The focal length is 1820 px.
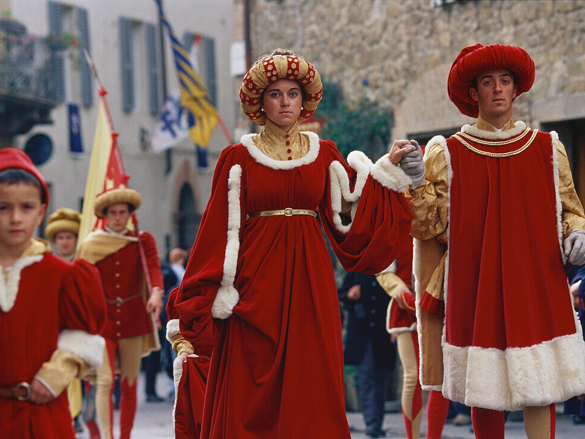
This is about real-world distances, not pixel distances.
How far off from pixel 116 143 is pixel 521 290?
8.51 m

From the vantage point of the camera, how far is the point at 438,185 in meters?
8.86

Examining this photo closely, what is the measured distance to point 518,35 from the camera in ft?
59.2

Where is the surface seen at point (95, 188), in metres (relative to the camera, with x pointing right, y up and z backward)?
(-1.76, 0.28, -16.16)

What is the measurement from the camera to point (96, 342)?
22.8 feet

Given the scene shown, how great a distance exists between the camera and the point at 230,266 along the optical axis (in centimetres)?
833

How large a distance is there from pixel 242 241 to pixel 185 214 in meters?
41.8

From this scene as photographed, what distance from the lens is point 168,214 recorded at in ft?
161

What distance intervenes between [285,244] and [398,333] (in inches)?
195

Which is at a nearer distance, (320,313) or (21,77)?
(320,313)

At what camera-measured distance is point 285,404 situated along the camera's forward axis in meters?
8.00

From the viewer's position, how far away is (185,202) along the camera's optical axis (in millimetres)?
50861

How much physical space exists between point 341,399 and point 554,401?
0.97m

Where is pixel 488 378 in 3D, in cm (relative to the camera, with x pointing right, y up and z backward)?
(90, -73, -836)

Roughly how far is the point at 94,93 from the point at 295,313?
117ft

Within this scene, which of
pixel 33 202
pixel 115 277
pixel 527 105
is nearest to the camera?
pixel 33 202

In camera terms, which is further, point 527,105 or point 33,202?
point 527,105

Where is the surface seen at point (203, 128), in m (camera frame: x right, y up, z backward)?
(-1.78, 1.80, -36.09)

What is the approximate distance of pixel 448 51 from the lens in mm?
19461

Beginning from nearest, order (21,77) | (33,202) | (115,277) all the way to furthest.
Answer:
(33,202) < (115,277) < (21,77)

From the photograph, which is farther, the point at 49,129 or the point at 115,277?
the point at 49,129

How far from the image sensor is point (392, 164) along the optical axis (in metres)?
8.39

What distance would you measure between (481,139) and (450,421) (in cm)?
838
